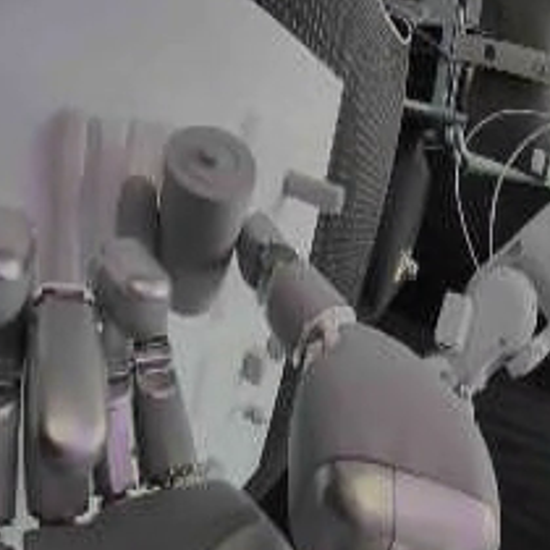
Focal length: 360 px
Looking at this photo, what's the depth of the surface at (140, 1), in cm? Maybe 11.6 cm.
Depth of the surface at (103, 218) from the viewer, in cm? About 12.0 cm from the camera.
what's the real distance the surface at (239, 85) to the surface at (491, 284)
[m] Roughly 0.333 m.
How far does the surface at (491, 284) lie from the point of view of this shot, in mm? It's roughly 367 mm from the lens.
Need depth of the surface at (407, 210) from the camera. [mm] About 1466 mm from the camera.
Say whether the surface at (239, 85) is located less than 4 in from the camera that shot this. No.
